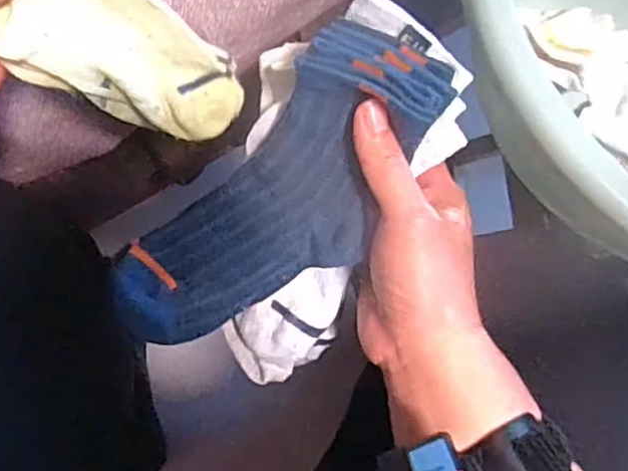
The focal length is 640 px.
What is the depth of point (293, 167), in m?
0.308
